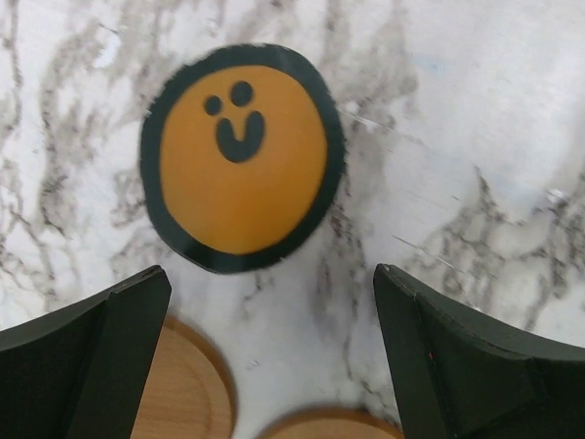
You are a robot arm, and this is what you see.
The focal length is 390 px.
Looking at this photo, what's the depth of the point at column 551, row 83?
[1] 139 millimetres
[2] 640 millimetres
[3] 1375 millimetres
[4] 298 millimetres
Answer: 1
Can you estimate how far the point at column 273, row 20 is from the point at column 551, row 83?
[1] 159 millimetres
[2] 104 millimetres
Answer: 2
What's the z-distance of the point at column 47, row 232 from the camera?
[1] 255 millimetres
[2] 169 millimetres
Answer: 2
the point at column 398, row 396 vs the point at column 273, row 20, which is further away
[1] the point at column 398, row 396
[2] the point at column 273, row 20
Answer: 2
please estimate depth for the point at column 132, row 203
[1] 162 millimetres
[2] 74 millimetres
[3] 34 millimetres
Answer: 1
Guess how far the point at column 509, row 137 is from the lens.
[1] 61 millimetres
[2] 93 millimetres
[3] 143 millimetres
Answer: 3
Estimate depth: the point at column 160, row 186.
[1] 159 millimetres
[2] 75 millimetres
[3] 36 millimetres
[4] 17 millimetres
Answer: 1
